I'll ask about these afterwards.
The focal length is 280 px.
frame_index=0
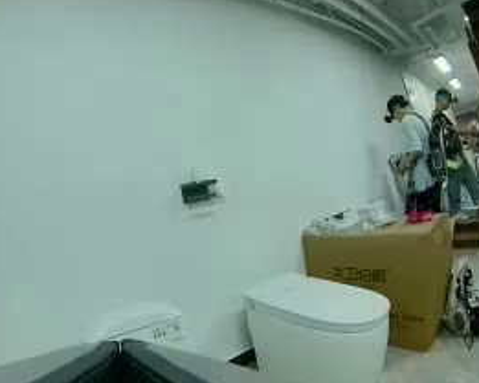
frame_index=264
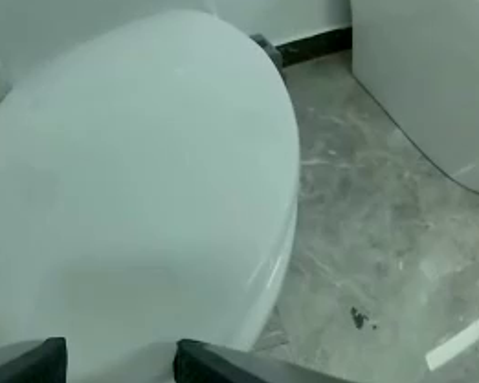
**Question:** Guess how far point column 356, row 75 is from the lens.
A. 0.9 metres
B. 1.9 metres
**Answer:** A

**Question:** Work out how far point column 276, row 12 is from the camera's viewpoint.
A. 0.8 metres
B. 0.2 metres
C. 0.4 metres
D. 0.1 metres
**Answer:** A

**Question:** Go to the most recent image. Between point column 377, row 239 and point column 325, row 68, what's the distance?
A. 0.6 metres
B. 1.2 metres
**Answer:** A

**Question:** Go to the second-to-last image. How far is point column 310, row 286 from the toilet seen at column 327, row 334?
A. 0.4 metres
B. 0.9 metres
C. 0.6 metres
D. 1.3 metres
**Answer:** A

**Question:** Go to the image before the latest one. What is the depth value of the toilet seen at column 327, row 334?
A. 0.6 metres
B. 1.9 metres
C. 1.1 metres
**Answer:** C

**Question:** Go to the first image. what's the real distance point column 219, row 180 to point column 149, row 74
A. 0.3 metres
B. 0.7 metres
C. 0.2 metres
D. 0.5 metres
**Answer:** B

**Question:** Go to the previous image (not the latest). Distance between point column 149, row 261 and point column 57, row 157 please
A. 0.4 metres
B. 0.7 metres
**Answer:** B

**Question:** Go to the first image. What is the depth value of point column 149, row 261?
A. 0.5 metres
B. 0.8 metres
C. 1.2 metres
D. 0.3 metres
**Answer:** C

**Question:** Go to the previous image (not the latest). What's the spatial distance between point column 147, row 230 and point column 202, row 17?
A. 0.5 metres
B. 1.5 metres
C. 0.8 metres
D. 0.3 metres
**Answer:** B

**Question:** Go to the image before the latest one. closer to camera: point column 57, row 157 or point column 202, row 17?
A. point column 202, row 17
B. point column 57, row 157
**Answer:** B

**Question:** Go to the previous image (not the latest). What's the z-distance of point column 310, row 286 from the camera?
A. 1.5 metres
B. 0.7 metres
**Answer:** A

